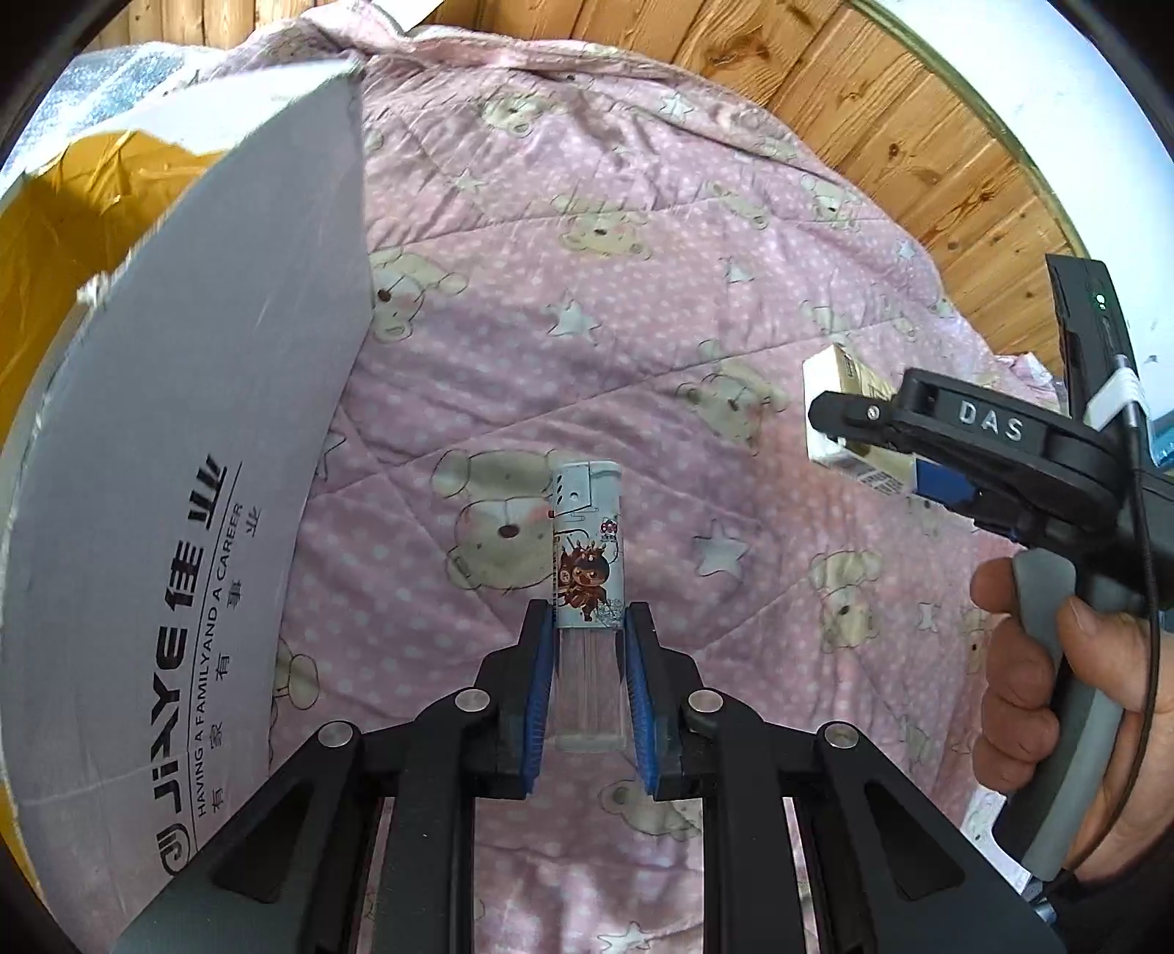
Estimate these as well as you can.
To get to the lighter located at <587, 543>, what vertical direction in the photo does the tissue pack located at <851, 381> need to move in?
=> down
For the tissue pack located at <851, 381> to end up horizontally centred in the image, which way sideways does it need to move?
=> left
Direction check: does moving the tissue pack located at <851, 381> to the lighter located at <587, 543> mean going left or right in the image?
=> left
